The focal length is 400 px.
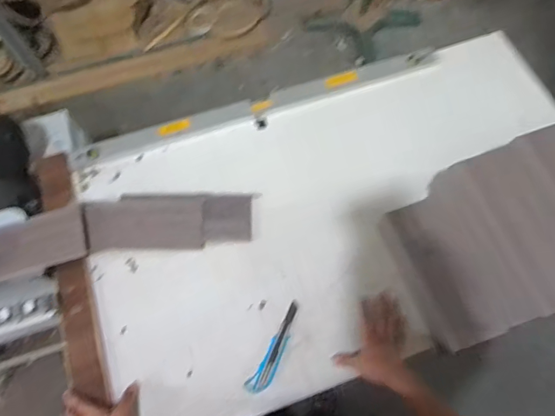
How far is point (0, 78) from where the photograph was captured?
2061 millimetres

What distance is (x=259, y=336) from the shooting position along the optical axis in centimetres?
83.5

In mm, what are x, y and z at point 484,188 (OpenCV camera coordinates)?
(381, -35, 737)

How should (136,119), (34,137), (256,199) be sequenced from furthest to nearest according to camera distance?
(136,119)
(34,137)
(256,199)

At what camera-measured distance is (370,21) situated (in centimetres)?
223.4

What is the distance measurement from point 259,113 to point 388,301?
1.806 ft

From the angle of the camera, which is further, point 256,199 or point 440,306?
point 256,199

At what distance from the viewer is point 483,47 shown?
3.498 ft

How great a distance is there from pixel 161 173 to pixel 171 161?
0.126ft

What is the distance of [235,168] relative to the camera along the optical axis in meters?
1.034

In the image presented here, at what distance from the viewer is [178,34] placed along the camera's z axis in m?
2.031

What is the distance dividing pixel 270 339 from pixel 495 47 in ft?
3.119

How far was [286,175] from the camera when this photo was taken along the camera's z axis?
105.7cm

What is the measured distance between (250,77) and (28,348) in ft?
5.240

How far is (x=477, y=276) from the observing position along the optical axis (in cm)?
77.1

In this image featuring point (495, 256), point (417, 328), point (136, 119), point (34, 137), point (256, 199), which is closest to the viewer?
point (495, 256)

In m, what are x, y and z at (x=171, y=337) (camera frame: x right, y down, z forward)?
(-0.223, 0.272, 0.839)

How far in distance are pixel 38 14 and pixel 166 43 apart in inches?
23.94

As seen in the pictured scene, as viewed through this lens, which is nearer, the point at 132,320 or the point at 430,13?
the point at 132,320

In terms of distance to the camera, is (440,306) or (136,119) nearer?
(440,306)

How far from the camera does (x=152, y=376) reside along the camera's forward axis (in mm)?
814

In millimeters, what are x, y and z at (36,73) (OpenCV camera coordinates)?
(-1229, -688, 2037)

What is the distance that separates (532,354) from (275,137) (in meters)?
1.416
